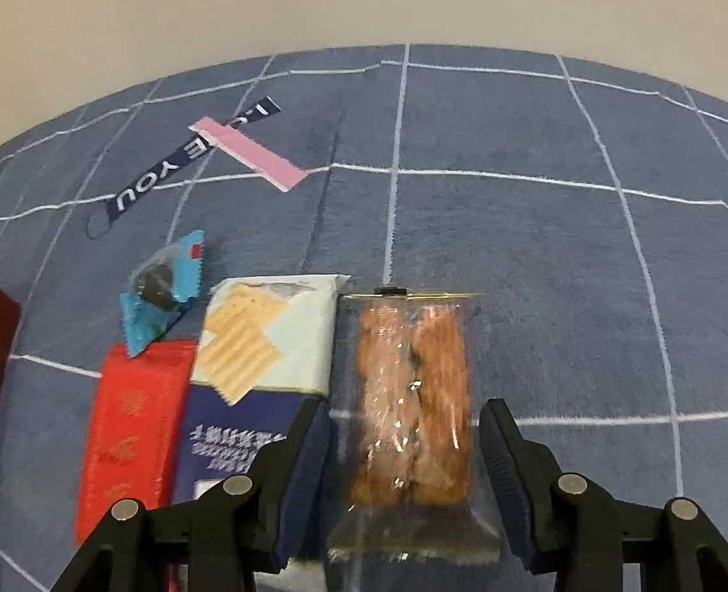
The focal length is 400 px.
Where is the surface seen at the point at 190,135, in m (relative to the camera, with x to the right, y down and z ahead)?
(-0.129, -0.117, 0.256)

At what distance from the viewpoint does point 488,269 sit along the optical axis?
0.548ft

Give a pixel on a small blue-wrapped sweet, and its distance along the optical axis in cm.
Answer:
(164, 292), 16.1 cm

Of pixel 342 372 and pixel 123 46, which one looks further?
pixel 123 46

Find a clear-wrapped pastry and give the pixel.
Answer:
(415, 417)

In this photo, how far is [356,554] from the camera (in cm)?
11.7

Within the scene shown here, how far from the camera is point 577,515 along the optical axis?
0.060 metres

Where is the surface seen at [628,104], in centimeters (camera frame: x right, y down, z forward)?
(19.2, -14.6, 22.1)

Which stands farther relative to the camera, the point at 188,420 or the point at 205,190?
the point at 205,190

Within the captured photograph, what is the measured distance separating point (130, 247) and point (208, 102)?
145mm

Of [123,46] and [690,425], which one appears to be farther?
[123,46]

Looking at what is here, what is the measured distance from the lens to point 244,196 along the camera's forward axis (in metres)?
0.210

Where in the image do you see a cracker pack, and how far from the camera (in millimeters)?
(264, 346), 145 millimeters

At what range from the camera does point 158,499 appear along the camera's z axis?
4.70 inches

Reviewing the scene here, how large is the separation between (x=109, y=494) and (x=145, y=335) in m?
0.073

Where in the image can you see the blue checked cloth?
(598, 269)

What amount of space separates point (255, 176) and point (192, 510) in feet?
0.621

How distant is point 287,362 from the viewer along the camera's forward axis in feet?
0.464

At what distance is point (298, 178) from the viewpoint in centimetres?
21.1

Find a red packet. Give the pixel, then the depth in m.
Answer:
[132,430], 0.136 m

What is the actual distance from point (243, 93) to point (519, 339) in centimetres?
26.7

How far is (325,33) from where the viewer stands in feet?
0.944
